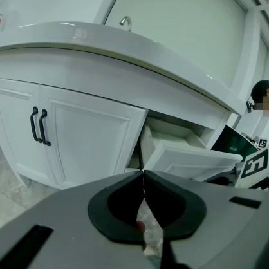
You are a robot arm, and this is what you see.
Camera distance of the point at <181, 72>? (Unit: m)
0.170 meters.
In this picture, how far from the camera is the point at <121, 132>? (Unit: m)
0.283 meters.
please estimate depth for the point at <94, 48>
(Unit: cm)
14.0 centimeters.
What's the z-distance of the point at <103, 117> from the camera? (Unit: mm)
254 millimeters.
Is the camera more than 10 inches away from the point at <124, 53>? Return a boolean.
False
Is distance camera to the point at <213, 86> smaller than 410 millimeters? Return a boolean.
True
